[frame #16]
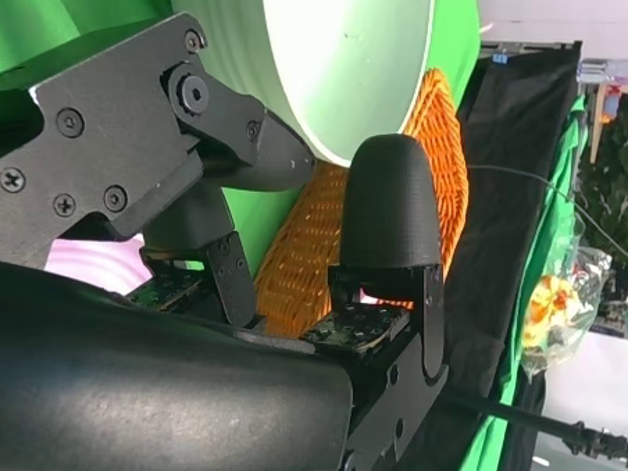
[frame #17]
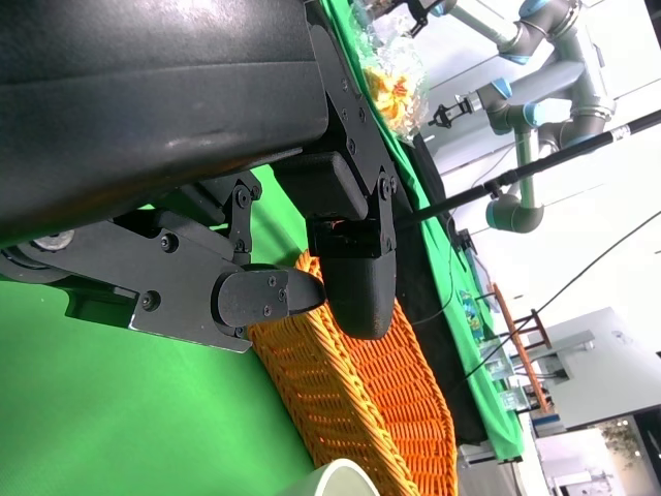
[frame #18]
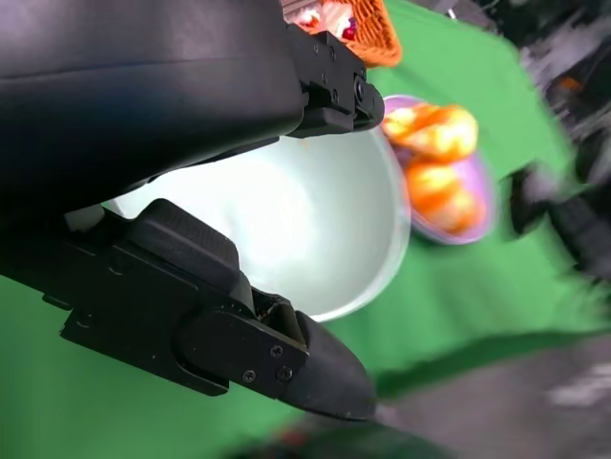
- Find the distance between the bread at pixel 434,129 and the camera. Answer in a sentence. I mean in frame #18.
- The camera sees the bread at pixel 434,129 at a depth of 390 mm.
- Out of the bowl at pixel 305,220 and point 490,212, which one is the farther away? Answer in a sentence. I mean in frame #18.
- Between the bowl at pixel 305,220 and point 490,212, the greater distance from the camera belongs to point 490,212.
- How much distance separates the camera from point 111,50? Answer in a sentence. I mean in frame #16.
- From the lens, point 111,50 is about 101 mm away.
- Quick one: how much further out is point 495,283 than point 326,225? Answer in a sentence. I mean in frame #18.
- The additional distance from the camera to point 495,283, beyond point 326,225, is 118 mm.
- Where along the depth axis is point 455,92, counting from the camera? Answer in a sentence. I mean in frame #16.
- Seen from the camera, point 455,92 lies at a depth of 731 mm.
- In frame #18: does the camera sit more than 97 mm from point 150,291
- no
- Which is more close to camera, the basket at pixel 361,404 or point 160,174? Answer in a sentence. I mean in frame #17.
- In the depth comparison of the basket at pixel 361,404 and point 160,174, the closer one is point 160,174.
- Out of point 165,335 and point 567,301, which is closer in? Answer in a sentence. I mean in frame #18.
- Between point 165,335 and point 567,301, the one that comes first in depth is point 165,335.
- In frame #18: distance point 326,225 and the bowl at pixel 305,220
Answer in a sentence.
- The vector from point 326,225 to the bowl at pixel 305,220 has a length of 20 mm.
